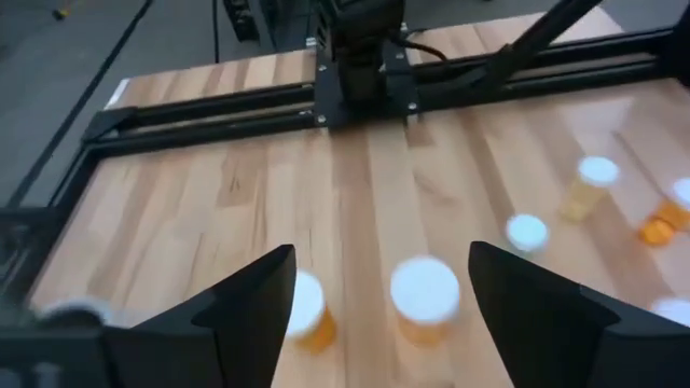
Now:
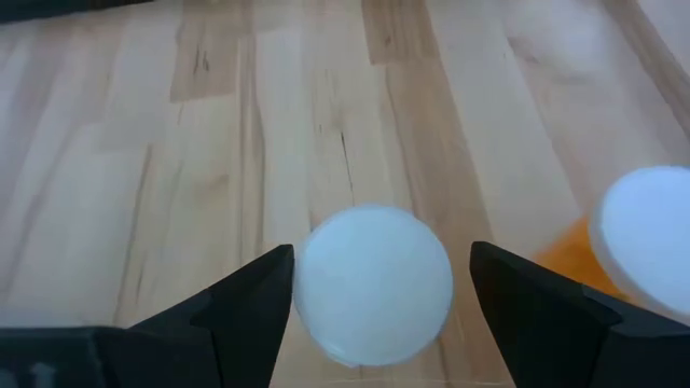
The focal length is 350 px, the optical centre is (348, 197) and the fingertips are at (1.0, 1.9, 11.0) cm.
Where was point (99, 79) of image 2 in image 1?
[176, 192]
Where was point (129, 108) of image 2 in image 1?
[192, 210]
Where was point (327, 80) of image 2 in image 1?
[306, 197]
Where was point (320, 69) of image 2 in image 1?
[303, 190]
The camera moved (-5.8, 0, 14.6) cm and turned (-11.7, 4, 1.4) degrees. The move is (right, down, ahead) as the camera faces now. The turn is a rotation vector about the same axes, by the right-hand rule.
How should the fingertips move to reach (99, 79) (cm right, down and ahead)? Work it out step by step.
In image 1: (176, 192)
Lens distortion: too large to triangulate
Depth ≈ 23.9 cm
Right of the camera ≈ -17.2 cm
Down from the camera ≈ -8.2 cm
From the fingertips = (right, down, depth) - fingertips = (-17.2, -8.2, 23.9) - (1.0, 1.9, 11.0) = (-18.2, -10.1, 12.9) cm
Between the fingers? no
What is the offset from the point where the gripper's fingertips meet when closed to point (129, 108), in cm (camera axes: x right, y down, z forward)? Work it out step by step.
In image 1: (192, 210)
Lens distortion: small, but there's too little parallax to triangulate reliably
Depth ≈ 22.4 cm
Right of the camera = (x - centre x) * depth / focal length = (129 - 348) * 22.4 / 350 = -14.0 cm
Down from the camera = (y - centre y) * depth / focal length = (108 - 197) * 22.4 / 350 = -5.7 cm
From the fingertips = (right, down, depth) - fingertips = (-14.0, -5.7, 22.4) - (1.0, 1.9, 11.0) = (-15.0, -7.6, 11.4) cm
Between the fingers? no
